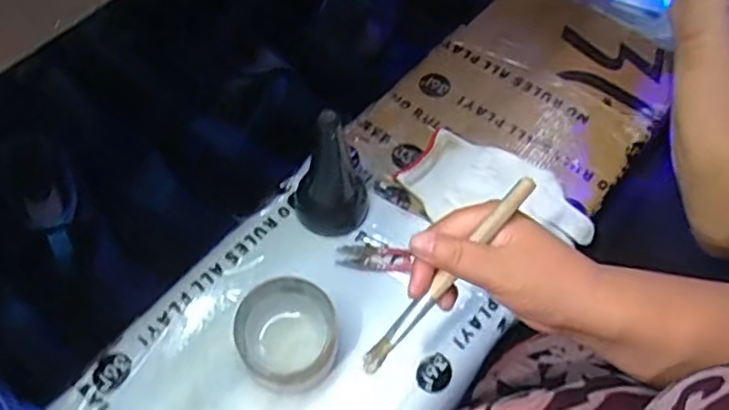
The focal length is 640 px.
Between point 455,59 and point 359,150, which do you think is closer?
point 359,150

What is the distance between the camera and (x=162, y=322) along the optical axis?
55.8cm

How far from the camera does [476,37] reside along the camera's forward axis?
750 mm

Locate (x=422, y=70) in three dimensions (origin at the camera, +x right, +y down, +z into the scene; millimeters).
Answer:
(66, -153, 723)

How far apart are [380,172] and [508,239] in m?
0.28

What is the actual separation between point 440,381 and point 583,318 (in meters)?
0.20

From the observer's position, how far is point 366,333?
22.12 inches

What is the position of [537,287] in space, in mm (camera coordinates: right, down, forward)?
(102, 49, 373)

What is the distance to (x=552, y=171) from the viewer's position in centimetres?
65.6

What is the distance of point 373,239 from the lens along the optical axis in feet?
1.99

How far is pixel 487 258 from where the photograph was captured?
375 mm

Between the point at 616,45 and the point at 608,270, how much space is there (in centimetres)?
45.9

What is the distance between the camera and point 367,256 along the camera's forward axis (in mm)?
599

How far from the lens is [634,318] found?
0.38 metres

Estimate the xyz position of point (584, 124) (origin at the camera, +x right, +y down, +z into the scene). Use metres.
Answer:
(0.238, -0.087, 0.690)

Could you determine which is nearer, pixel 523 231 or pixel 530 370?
pixel 523 231

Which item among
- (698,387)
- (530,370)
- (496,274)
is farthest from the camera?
(530,370)

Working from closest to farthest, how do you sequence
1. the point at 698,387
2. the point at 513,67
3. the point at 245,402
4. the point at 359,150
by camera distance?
the point at 698,387 → the point at 245,402 → the point at 359,150 → the point at 513,67

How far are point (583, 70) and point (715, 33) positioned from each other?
6.85 inches

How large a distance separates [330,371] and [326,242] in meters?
0.12

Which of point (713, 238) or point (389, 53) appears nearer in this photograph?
point (713, 238)

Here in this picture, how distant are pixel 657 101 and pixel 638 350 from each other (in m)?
0.43

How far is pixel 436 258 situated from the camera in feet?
1.24
